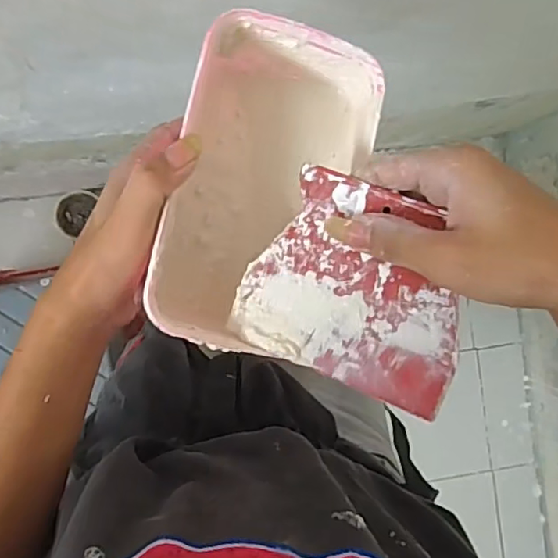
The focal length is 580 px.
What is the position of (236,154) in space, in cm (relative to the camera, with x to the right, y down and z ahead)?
(-2.9, -8.4, 39.2)

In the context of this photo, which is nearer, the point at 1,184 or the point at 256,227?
the point at 256,227

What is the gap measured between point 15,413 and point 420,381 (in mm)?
226

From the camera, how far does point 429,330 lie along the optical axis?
30.5 centimetres

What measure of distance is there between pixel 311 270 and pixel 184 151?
9.4cm

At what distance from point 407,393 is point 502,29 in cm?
52.3

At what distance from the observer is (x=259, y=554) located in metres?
0.259

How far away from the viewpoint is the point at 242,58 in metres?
0.372

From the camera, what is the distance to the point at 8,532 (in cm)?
32.8

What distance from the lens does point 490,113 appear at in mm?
1109

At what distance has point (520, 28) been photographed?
0.654 m

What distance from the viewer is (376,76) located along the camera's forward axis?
1.130 ft

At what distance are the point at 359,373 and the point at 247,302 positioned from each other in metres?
0.075

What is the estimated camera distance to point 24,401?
1.082ft

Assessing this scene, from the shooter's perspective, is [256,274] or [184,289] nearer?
[256,274]

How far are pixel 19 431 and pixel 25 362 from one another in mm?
40

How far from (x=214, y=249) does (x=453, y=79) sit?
65.6 cm

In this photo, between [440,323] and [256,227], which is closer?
[440,323]

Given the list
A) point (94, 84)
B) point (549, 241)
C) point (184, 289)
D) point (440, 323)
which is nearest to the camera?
point (549, 241)

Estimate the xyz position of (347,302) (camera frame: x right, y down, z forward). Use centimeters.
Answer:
(3.7, 1.3, 31.8)

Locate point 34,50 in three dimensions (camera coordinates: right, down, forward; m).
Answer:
(-0.215, -0.201, 0.507)

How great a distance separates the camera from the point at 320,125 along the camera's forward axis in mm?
392

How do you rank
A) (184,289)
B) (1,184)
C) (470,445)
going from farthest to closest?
(470,445), (1,184), (184,289)
